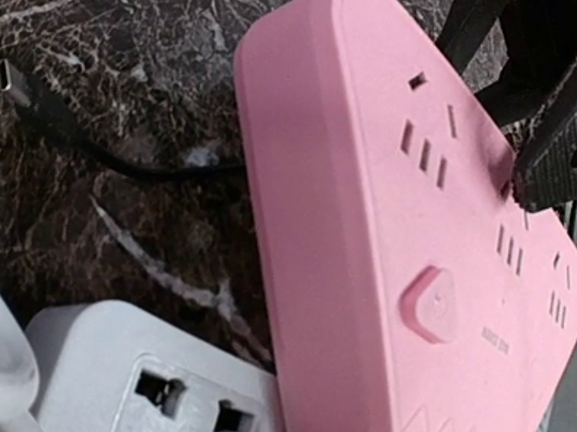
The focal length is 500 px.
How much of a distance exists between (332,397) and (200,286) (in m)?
0.061

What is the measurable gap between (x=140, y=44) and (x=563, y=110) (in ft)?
0.380

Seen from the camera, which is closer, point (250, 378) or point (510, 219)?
point (250, 378)

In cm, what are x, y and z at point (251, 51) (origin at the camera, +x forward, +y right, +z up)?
(9.8, -0.7, 3.3)

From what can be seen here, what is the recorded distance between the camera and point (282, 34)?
92 millimetres

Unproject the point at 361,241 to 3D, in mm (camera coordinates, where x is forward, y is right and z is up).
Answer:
(83, 12, -4)

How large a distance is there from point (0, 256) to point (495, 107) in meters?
0.154

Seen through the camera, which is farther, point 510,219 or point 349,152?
point 510,219

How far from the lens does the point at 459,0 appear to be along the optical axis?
5.49 inches

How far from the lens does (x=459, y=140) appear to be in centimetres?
10.4

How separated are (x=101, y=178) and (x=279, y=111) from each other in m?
0.055

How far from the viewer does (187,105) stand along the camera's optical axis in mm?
147

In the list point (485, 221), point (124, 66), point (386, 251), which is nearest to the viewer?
point (386, 251)

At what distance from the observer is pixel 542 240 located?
136mm

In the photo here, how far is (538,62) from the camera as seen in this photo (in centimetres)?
15.4

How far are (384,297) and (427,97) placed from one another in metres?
0.043

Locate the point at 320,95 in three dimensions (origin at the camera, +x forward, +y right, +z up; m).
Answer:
(0.087, 0.006, 0.021)

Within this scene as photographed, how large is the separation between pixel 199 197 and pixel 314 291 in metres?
0.064

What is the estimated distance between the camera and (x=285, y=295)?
95mm

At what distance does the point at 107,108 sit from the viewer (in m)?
0.127

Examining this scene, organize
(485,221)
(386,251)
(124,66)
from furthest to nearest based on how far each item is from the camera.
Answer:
(124,66), (485,221), (386,251)

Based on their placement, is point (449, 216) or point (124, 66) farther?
point (124, 66)

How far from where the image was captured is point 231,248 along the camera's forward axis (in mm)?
147
